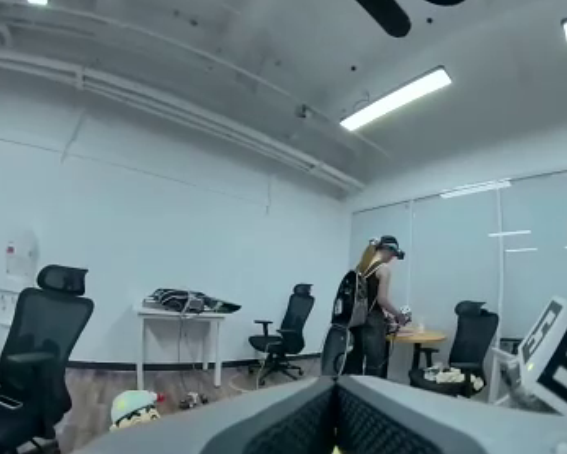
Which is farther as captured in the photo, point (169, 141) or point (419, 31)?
point (169, 141)

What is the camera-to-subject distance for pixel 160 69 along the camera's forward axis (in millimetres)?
2651

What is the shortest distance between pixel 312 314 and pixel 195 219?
78.50 inches

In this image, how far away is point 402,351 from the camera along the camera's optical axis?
7.827 feet

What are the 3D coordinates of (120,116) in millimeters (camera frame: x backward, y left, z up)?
(-2445, 1803, 1214)

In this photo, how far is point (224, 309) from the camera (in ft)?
7.521

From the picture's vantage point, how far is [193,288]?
8.609 feet

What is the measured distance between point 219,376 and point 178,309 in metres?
0.779

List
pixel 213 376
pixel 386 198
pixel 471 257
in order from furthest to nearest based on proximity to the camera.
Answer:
1. pixel 386 198
2. pixel 213 376
3. pixel 471 257

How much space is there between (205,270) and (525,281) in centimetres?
320.8

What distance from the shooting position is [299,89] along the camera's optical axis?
9.943 feet

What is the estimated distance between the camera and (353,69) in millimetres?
2551

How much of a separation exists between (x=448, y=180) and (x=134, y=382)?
386.5 cm

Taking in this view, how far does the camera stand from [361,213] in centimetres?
351.5

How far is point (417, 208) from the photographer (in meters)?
2.718

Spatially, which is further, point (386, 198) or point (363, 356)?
point (386, 198)

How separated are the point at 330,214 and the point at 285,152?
1.304 metres

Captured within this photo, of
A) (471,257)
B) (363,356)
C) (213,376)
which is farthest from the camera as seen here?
(213,376)

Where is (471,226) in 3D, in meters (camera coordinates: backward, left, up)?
(-2.082, -1.900, 0.044)

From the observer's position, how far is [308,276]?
11.009ft

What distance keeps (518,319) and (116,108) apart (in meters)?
4.505

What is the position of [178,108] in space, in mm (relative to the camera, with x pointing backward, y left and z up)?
(-2288, 1035, 1154)
